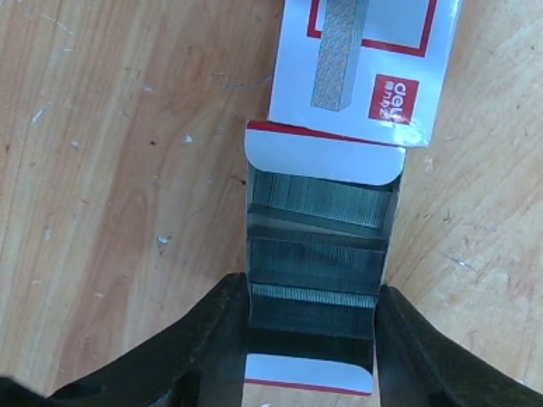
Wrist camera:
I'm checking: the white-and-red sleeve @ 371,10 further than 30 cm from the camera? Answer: no
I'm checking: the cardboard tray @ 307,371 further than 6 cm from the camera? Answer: yes
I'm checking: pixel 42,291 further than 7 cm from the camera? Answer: yes
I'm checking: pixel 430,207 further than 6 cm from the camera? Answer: yes
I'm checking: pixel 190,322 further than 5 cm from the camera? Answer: yes
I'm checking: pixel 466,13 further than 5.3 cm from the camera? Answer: yes
